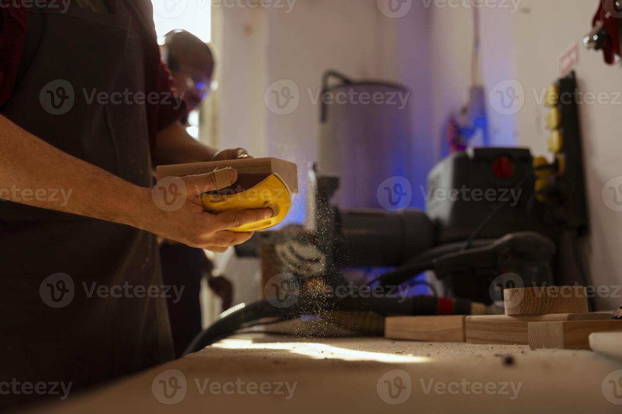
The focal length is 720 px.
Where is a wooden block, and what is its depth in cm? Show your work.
Position in the image: (516, 326)
Opposite edges: (466, 333), (610, 313)
Size in pixels = sqrt((610 - 466)^2 + (333 - 313)^2) = 145 px
Actual size ≈ 23.1 cm
Distance from the camera = focal length * actual size / size in pixels = 720 * 23.1 / 145 = 114.7 cm
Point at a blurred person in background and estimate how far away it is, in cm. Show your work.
Position in the image: (174, 253)
Opposite edges: (182, 352), (187, 32)
Size in pixels = sqrt((187 - 182)^2 + (352 - 32)^2) = 320 px
Actual size ≈ 88.5 cm
Distance from the camera = focal length * actual size / size in pixels = 720 * 88.5 / 320 = 199.1 cm
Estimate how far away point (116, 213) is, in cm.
103.6
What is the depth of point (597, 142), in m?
1.62
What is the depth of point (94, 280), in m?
1.14
